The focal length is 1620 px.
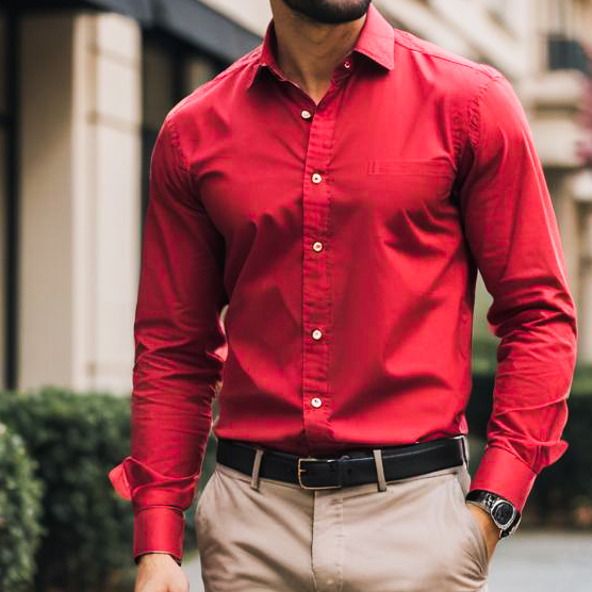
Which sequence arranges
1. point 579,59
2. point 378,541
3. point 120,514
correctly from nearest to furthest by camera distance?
point 378,541 < point 120,514 < point 579,59

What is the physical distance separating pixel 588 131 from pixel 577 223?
1073 centimetres

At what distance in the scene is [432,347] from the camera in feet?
9.64

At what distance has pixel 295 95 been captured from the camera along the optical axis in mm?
3073

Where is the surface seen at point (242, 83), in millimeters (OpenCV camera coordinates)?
(-104, -411, 3150)

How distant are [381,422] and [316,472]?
15 cm

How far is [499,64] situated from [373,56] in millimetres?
24923

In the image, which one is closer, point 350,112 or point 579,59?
point 350,112

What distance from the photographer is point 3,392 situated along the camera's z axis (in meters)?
9.20

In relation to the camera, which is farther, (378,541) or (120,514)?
(120,514)

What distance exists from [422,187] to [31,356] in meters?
9.08

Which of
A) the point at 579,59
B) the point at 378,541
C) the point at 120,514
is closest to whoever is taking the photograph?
the point at 378,541

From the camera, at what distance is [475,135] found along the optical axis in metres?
2.95

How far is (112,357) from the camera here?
12.3 m

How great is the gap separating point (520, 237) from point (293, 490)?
62cm

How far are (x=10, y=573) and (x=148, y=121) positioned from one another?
7.11 m

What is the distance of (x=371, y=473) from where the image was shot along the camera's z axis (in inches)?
114

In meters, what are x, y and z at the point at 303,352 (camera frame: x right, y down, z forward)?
(0.01, 0.10, 2.95)

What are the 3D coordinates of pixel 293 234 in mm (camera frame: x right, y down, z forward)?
(-5, -112, 2965)

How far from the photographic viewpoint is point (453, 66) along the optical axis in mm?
3037

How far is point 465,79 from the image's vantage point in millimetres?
3003

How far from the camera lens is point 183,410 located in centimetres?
317

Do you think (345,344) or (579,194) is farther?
(579,194)
